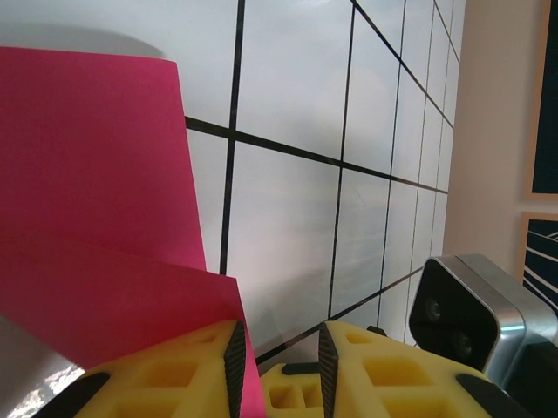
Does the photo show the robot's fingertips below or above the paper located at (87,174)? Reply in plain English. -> In the photo, the robot's fingertips are below the paper located at (87,174).
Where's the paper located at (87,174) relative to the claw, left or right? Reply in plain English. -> Easy: left.
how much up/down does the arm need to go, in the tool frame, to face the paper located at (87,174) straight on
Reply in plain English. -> The paper located at (87,174) is 4.2 centimeters up.
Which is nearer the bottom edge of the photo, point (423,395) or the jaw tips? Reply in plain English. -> Point (423,395) is closer to the bottom edge than the jaw tips.
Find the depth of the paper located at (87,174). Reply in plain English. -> That's 8.5 centimeters.
